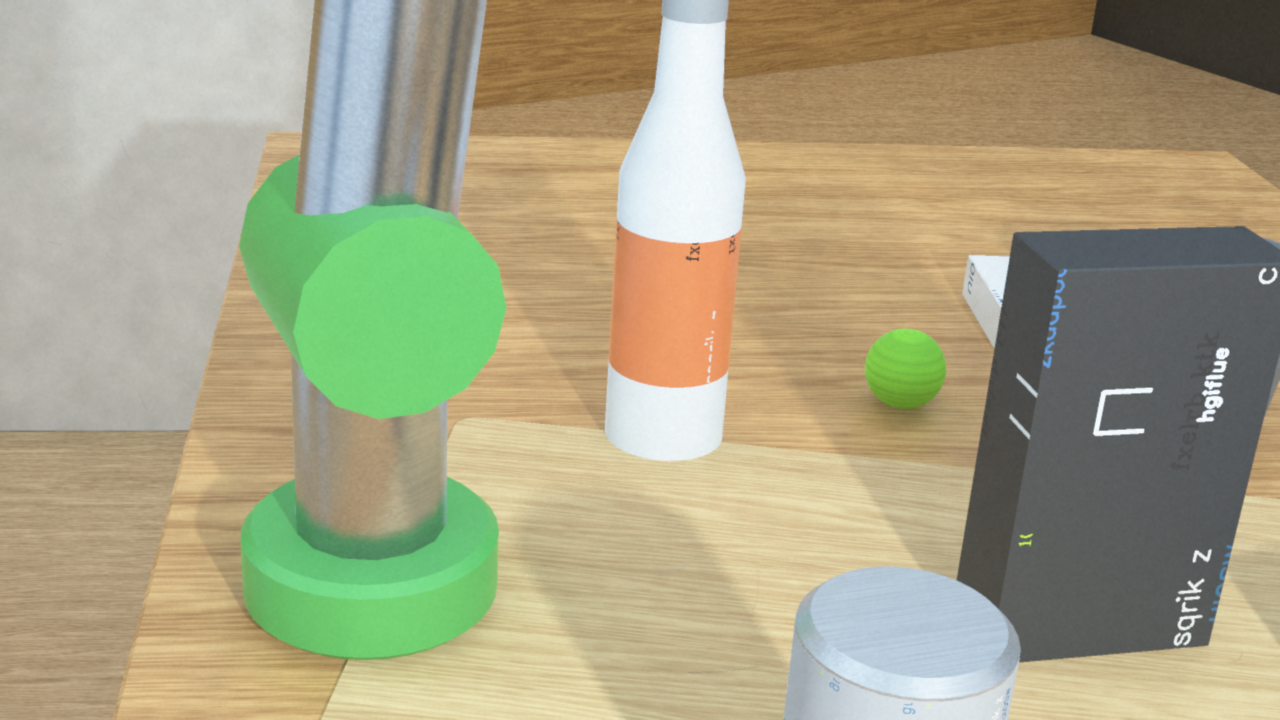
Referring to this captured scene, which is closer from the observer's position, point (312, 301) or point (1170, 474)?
point (312, 301)

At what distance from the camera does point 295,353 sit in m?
0.61

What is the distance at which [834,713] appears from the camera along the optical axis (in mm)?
478

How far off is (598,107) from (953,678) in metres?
3.33

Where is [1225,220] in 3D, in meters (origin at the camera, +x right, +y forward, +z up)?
(0.422, 1.209, 0.101)

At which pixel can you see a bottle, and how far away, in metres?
(677, 250), 0.779 metres

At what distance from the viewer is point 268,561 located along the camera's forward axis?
2.162 ft

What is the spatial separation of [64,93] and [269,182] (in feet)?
4.94

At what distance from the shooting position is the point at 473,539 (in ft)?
2.24

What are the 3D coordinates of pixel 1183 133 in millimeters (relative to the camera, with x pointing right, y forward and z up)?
(1238, 3817, 516)

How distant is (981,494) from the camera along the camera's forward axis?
0.68m

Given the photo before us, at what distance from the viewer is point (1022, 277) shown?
0.64 metres

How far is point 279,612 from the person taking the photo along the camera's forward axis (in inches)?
25.91

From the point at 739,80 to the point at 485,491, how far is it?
3307 mm

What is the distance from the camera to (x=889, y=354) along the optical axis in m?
0.88

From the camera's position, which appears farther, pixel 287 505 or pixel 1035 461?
pixel 287 505

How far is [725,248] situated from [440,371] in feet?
0.68

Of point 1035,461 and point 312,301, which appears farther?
point 1035,461
